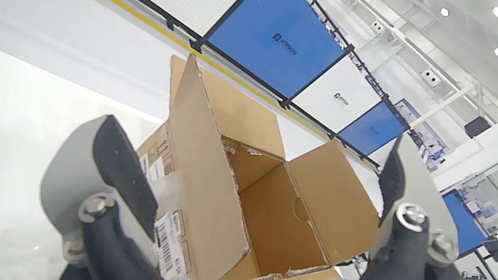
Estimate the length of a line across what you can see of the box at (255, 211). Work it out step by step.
Real size ~ 40.2 cm
Endpoints: (143, 144), (338, 262)
Size in pixels = sqrt((338 - 143)**2 + (262 - 144)**2) = 228 px
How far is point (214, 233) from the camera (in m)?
0.251
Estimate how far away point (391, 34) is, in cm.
748.4
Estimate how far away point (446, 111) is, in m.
7.002
